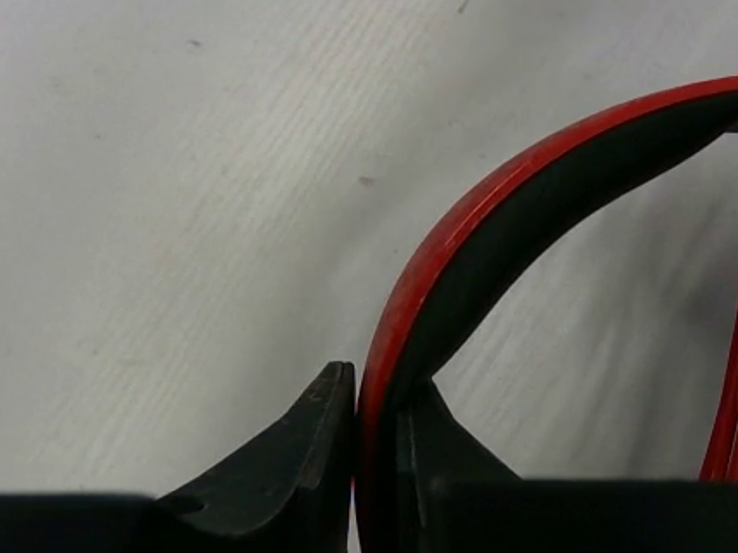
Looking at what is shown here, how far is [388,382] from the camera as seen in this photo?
12.2cm

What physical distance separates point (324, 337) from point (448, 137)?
73 millimetres

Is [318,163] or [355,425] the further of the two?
[318,163]

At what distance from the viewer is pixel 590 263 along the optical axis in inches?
8.46

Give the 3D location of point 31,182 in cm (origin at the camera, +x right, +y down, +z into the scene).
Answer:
(-9.7, -2.7, 20.0)

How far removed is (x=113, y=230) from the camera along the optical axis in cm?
20.3

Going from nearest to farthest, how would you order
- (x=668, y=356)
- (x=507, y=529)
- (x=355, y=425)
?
(x=507, y=529) < (x=355, y=425) < (x=668, y=356)

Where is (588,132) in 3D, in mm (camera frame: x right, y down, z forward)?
(38, -25, 117)

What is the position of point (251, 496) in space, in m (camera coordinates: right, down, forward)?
(-0.014, 0.025, 0.078)

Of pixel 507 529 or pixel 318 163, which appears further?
pixel 318 163

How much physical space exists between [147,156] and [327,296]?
0.067 meters

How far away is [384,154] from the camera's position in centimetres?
20.7

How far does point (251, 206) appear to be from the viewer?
205mm

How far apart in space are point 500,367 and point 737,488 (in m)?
0.184

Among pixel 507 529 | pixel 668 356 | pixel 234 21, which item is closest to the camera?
pixel 507 529

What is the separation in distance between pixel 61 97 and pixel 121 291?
5.8 cm

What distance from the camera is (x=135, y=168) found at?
0.662ft

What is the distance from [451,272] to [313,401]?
3.4 cm

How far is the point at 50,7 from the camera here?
196mm

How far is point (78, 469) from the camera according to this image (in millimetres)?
210

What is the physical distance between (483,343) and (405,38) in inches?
3.79

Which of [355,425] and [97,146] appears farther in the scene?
[97,146]

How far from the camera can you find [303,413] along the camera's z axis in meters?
0.113
